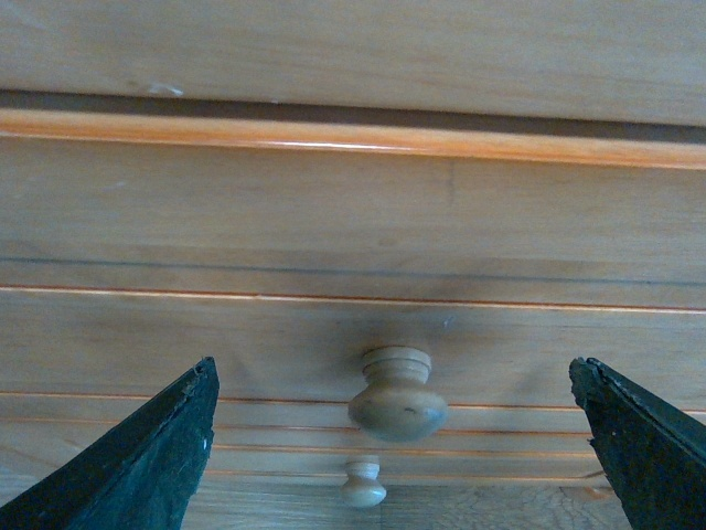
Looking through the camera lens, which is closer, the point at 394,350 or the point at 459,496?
the point at 394,350

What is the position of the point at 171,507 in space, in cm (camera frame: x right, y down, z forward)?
(-3.3, 4.3, 8.0)

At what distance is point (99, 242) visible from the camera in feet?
0.239

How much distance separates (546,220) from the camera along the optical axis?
0.067m

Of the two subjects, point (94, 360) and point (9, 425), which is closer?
point (94, 360)

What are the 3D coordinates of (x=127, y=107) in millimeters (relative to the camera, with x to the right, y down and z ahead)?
(-30, -21, 57)

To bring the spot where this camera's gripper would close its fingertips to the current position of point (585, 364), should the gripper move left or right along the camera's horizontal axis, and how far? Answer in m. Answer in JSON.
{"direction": "right", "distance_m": 0.042}

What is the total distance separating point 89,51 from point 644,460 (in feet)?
0.355

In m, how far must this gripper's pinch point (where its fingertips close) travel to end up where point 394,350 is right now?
0.005

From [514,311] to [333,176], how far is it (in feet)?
0.174

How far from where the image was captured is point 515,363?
113 millimetres

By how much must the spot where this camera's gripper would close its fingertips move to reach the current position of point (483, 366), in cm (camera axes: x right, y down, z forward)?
(2.6, 0.2, 1.4)

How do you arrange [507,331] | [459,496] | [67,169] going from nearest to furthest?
[67,169], [507,331], [459,496]

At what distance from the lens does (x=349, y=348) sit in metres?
0.105

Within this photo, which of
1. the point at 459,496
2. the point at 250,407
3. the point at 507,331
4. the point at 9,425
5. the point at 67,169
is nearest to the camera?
the point at 67,169

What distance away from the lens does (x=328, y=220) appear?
6.7 cm

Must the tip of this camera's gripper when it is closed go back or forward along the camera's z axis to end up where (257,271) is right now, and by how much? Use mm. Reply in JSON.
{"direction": "back", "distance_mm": 21}

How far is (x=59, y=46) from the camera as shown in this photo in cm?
5.2

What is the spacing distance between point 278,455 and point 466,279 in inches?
6.36

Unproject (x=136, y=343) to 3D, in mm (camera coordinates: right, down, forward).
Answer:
(-52, 18, 105)

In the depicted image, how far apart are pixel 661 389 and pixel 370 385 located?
0.092 metres

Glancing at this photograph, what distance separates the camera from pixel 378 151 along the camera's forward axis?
59mm

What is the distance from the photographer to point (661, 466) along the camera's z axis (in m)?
0.076

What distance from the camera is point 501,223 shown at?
0.222 ft

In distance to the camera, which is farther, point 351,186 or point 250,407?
point 250,407

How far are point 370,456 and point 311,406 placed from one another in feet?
0.264

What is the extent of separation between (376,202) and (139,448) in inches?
2.13
